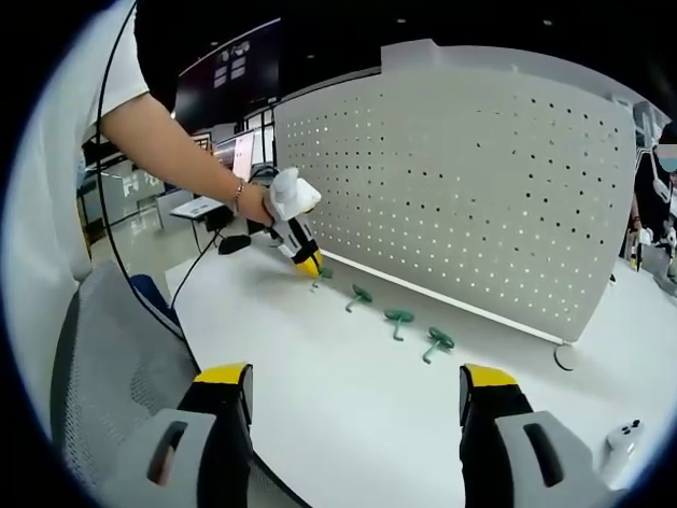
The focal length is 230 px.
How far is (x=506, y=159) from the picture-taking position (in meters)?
0.21

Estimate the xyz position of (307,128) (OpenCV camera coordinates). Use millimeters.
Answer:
(-70, -270, 435)

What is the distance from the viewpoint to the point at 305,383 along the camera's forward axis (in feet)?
0.77

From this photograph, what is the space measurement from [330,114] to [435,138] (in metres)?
0.21

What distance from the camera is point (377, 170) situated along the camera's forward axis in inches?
14.26

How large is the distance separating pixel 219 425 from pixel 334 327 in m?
0.28

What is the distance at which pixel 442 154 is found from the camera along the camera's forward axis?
0.28 meters

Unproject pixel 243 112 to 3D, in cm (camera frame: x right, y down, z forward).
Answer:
(-33.2, -48.6, 62.4)

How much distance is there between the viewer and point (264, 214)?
1.205 ft

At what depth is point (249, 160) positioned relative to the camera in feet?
2.48

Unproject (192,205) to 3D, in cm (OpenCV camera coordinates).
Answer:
(-59.4, -20.1, 76.9)

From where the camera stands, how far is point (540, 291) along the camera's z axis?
8.96 inches

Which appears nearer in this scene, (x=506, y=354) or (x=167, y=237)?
(x=506, y=354)

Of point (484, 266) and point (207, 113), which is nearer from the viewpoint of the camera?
point (484, 266)

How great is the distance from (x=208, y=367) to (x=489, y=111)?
0.51m

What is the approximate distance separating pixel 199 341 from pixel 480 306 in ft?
1.48

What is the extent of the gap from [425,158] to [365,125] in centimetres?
12.3

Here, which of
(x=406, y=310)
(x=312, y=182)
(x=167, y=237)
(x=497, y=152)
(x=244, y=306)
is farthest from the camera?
(x=167, y=237)

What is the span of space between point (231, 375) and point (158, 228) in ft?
15.63

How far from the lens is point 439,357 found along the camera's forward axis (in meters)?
0.25

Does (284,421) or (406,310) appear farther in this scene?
(406,310)

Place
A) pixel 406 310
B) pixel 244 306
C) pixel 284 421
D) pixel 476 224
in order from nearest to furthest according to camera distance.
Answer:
pixel 284 421
pixel 476 224
pixel 406 310
pixel 244 306

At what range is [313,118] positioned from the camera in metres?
0.41
